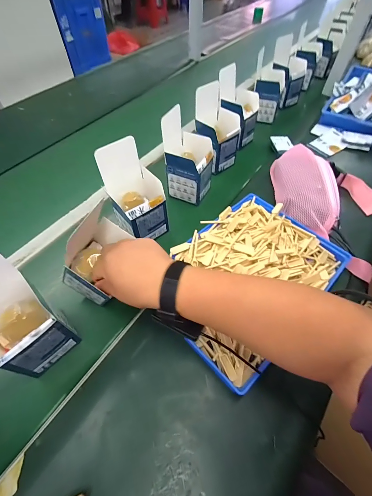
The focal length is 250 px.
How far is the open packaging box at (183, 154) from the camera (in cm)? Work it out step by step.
Endpoints: (178, 104), (190, 203)
True size ≈ 22.1 cm
Size in pixels = √((190 - 178)² + (203 - 104)²) = 100 px
Depth = focal length × true size / size in pixels = 250 × 22.1 / 100 = 55.2 cm
